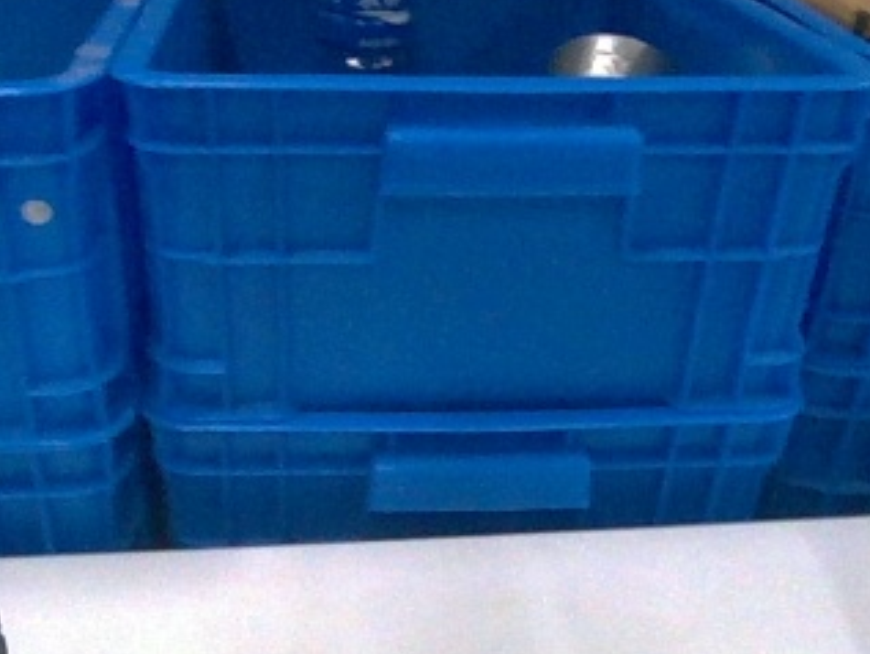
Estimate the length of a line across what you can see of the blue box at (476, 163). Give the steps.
Actual size ≈ 29.6 cm
Edge pixels: (137, 168), (850, 158)
Size in the image = √((850 − 137)² + (168 − 158)²) = 713 px
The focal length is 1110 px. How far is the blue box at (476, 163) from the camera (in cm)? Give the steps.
Distance from the camera = focal length × actual size ÷ size in the image = 1110 × 29.6 ÷ 713 = 46.1 cm
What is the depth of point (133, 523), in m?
0.531
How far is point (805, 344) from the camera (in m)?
0.557
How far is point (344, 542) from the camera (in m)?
0.539
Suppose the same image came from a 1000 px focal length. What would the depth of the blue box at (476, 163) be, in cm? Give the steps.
Distance from the camera = focal length × actual size ÷ size in the image = 1000 × 29.6 ÷ 713 = 41.5 cm
